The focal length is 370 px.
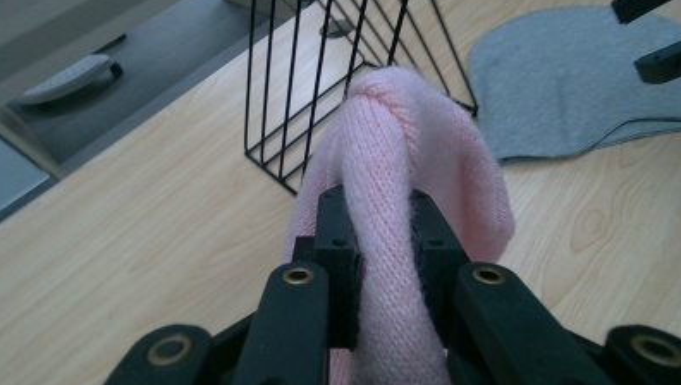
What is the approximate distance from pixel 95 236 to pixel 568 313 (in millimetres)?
419

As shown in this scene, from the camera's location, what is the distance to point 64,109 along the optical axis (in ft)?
5.227

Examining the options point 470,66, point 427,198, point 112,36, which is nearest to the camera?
point 427,198

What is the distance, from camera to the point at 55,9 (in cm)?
107.4

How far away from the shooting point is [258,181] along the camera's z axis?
0.374 meters

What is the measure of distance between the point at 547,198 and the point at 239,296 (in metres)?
0.267

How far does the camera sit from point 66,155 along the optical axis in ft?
4.607

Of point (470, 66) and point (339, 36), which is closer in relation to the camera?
point (470, 66)

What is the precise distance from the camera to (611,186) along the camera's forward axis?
1.011ft

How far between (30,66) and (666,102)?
4.826ft

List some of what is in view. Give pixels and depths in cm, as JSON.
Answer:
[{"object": "pink beanie", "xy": [399, 203], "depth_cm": 8.8}]

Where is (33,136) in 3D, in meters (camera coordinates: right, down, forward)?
(-1.224, -0.223, 1.445)

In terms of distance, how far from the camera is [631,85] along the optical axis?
1.203ft

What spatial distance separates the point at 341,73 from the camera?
1.502ft

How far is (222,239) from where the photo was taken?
0.339m

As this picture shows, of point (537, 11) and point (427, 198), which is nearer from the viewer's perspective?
point (427, 198)

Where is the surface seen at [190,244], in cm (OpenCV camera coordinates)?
(-14.0, 4.9, 34.1)

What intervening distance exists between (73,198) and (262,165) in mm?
221
